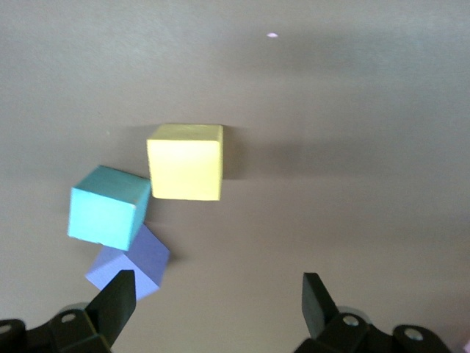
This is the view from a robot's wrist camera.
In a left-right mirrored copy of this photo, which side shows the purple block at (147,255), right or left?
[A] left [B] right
[B] right
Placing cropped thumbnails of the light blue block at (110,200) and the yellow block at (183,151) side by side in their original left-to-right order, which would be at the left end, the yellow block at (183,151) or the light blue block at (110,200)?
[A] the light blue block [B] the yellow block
[A] the light blue block
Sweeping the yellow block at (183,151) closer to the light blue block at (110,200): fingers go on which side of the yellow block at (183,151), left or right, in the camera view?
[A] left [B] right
[B] right
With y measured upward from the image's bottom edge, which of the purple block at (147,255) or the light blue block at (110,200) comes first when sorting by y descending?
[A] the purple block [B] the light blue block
[B] the light blue block
